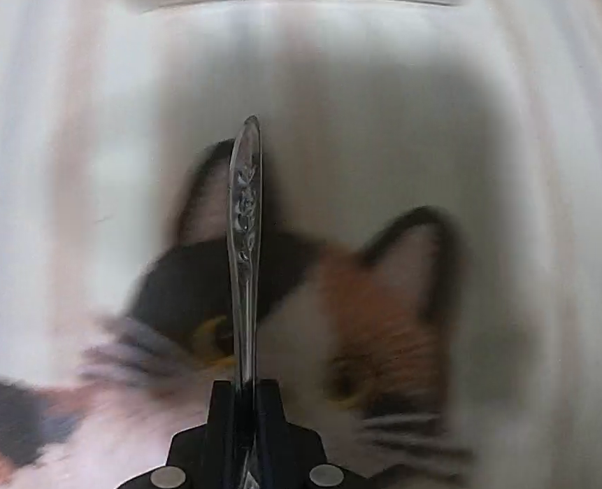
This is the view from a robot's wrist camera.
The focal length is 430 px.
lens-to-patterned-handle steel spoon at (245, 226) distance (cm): 13.0
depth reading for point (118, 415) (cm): 11.8
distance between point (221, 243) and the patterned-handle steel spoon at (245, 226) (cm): 0.9
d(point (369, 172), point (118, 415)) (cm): 11.3
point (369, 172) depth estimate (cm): 13.8
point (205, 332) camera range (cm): 12.5
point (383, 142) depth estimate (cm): 14.1
